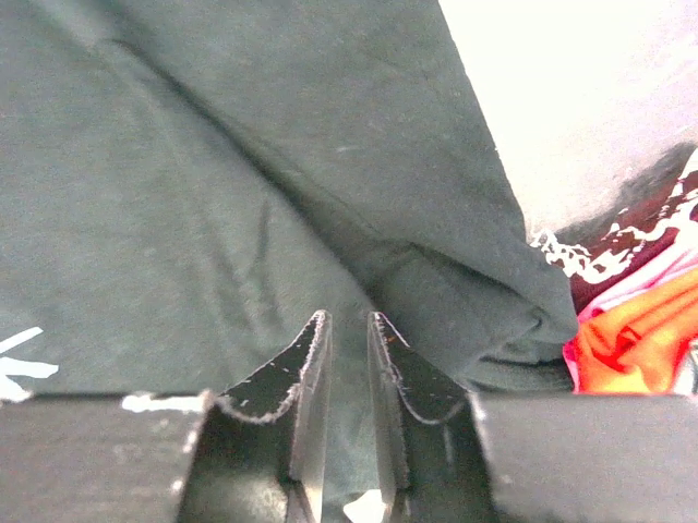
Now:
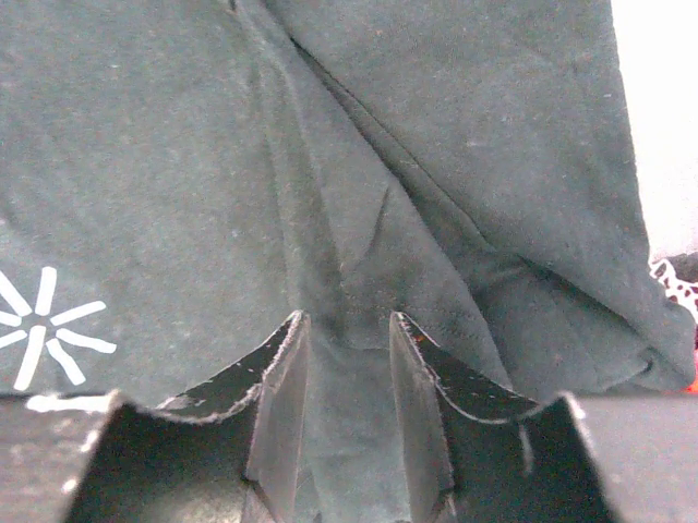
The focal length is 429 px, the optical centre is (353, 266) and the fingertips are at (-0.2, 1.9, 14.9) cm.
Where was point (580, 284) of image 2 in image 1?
[461, 259]
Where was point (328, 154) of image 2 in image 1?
[211, 173]
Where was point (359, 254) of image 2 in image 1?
[250, 261]
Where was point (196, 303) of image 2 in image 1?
[125, 318]
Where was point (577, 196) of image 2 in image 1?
[449, 183]
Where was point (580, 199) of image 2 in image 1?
[452, 185]
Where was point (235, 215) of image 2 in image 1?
[145, 235]
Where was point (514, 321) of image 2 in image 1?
[410, 299]
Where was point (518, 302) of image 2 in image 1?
[412, 281]
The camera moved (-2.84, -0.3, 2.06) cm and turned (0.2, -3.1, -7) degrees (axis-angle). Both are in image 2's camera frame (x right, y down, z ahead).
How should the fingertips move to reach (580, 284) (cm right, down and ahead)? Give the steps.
Same point in image 1: (461, 259)
Lens distortion: small
Corrected for the turn = (461, 259) rotated by (-0.2, 3.1, 7) degrees = (486, 275)
Shift in x = 486 − 580 = -94 px
Pixels from centre = 486 − 353 = 133 px
Depth = (focal length × move right − pixels from centre × move ahead) / shift = (429 × (-2.84) − 133 × 2.06) / (-94) = (-1218.36 − 273.98) / (-94) = -1492.34 / (-94) = 15.9 cm
Right of the camera = (x − centre x) × depth / focal length = (580 − 353) × 15.9 / 429 = 8.4 cm
Down from the camera = (y − centre y) × depth / focal length = (284 − 266) × 15.9 / 429 = 0.7 cm
Offset = (right, down, depth) − fingertips = (8.4, 0.7, 15.9) − (-0.2, 1.9, 14.9) = (8.6, -1.2, 1.0) cm
Between the fingers? no
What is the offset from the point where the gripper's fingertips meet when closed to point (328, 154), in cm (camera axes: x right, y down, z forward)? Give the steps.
Same point in image 1: (211, 173)
Lens distortion: small
Corrected for the turn = (211, 173) rotated by (-0.2, 3.1, 7) degrees = (248, 161)
Shift in x = 248 − 328 = -80 px
Pixels from centre = 248 − 353 = -105 px
Depth = (focal length × move right − pixels from centre × move ahead) / shift = (429 × (-2.84) − (-105) × 2.06) / (-80) = (-1218.36 − (-216.3)) / (-80) = -1002.06 / (-80) = 12.5 cm
Right of the camera = (x − centre x) × depth / focal length = (328 − 353) × 12.5 / 429 = -0.7 cm
Down from the camera = (y − centre y) × depth / focal length = (154 − 266) × 12.5 / 429 = -3.3 cm
Offset = (right, down, depth) − fingertips = (-0.7, -3.3, 12.5) − (-0.2, 1.9, 14.9) = (-0.5, -5.2, -2.4) cm
Between the fingers? no
